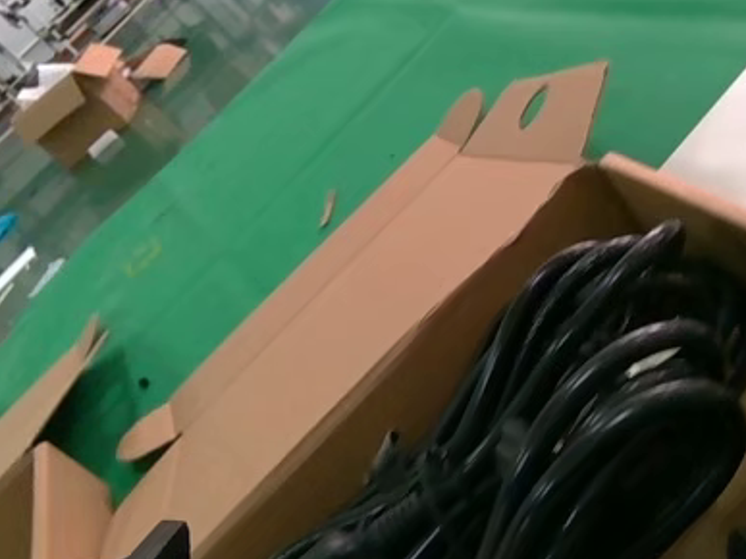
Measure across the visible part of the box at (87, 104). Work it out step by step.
Actual size ≈ 60.1 cm
Edge pixels: (41, 147), (122, 73)
Size in pixels = sqrt((122 - 41)^2 + (147 - 73)^2) = 110 px
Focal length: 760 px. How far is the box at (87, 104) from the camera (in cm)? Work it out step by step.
Depth = focal length * actual size / size in pixels = 760 * 60.1 / 110 = 415.2 cm
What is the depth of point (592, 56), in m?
0.44
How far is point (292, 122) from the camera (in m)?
0.67
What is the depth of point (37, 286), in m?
3.30
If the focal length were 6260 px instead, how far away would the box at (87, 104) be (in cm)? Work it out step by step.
Depth = focal length * actual size / size in pixels = 6260 * 60.1 / 110 = 3420.2 cm
